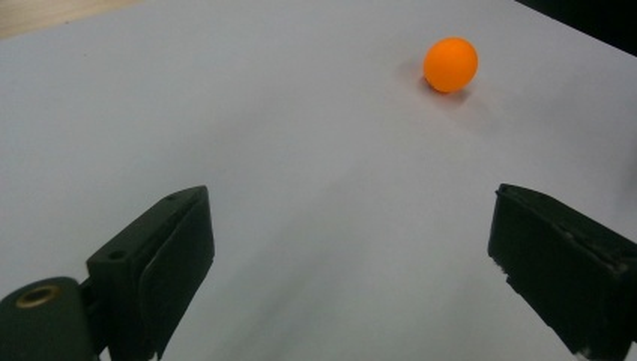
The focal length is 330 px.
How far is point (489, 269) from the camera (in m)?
0.181
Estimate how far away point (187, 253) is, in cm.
7.5
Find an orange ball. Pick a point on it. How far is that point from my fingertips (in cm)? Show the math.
Where the fingertips would meet: at (346, 202), depth ≈ 11.4 cm
Orange ball: at (449, 65), depth ≈ 23.6 cm
Forward = object depth - fingertip depth = 23.6 - 11.4 = 12.2 cm
Right of the fingertips ≈ 8.6 cm
Down from the fingertips ≈ -9.1 cm
Distance = √(forward² + right² + down²) = √(12.2² + 8.6² + (-9.1)²) = 17.5 cm
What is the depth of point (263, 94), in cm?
23.8
